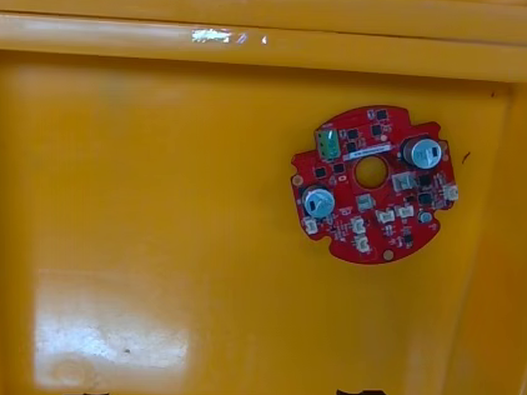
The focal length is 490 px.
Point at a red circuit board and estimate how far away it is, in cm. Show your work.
Pixel: (403, 211)
Opposite edges: (296, 202), (452, 167)
Apparent size = sqrt((452 - 296)^2 + (202 - 167)^2) = 160 px
Physical size ≈ 9.1 cm
Distance from the camera = focal length * physical size / apparent size = 490 * 9.1 / 160 = 27.9 cm
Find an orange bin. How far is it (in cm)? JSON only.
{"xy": [132, 48], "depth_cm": 20.6}
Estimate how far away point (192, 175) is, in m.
0.29
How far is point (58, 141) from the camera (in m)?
0.28
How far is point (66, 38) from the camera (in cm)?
20.4
